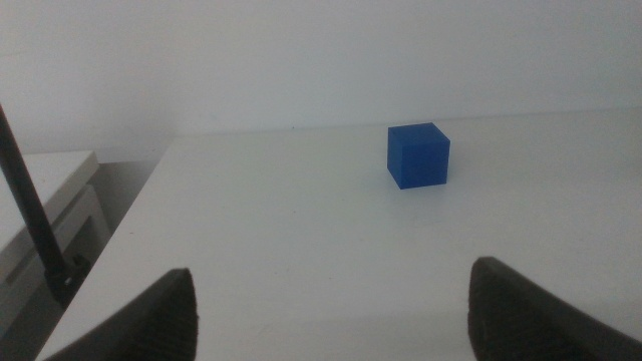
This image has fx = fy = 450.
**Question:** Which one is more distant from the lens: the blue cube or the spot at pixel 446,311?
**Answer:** The blue cube.

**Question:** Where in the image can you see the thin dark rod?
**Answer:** 36,226

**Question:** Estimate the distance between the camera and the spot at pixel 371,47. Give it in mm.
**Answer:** About 570 mm.

